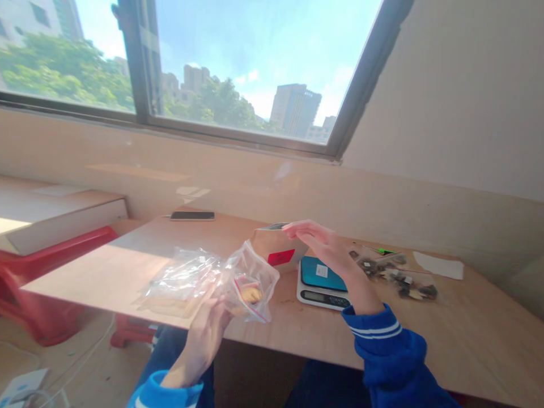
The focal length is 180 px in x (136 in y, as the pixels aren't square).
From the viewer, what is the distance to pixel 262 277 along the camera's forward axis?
312 mm

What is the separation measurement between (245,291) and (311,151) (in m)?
0.58

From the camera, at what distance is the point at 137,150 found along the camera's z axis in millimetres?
1473

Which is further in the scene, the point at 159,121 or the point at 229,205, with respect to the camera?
the point at 229,205

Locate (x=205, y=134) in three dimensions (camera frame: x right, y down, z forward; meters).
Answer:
(-0.234, -0.326, 0.648)

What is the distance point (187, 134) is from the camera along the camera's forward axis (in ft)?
2.17

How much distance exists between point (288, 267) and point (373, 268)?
0.881ft

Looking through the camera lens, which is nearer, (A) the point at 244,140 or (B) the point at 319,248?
(B) the point at 319,248

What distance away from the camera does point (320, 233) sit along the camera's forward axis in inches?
11.01

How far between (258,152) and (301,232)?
0.48 meters

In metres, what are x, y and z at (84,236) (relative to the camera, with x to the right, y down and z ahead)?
(-0.722, 0.166, 0.715)

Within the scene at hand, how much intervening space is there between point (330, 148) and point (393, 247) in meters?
0.57

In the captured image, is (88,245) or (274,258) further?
(88,245)

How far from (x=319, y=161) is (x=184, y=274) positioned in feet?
1.97

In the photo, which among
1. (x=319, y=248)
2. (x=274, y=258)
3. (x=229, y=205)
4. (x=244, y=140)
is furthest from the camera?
(x=229, y=205)

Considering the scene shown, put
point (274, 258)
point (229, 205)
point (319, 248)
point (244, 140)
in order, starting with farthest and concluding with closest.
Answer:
point (229, 205), point (244, 140), point (274, 258), point (319, 248)

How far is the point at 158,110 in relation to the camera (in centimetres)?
70.5

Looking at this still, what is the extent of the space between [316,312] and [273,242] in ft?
0.78

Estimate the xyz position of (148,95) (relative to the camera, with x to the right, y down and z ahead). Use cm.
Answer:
(-43.0, -50.3, 64.7)

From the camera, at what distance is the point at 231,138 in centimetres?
64.1

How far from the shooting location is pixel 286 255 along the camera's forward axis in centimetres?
43.5

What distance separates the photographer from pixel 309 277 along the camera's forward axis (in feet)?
1.55

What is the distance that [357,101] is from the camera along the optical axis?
0.54 metres
